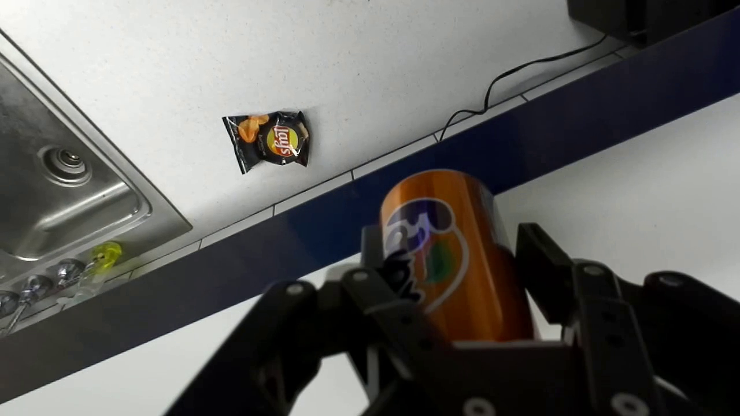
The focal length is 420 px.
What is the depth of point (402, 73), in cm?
84.4
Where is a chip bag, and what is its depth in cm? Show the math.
Position in the image: (268, 136)
Opposite edges: (233, 145), (308, 135)
Apparent span = √((308 − 233)² + (145 − 135)²) = 76 px
Real span ≈ 15.6 cm
Distance = focal length × real span ÷ apparent span = 420 × 15.6 ÷ 76 = 86.2 cm
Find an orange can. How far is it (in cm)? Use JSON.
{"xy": [466, 290], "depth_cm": 13.8}
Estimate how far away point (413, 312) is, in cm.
10.0
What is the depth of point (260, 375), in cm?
8.7
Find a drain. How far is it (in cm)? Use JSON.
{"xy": [65, 166], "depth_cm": 93.0}
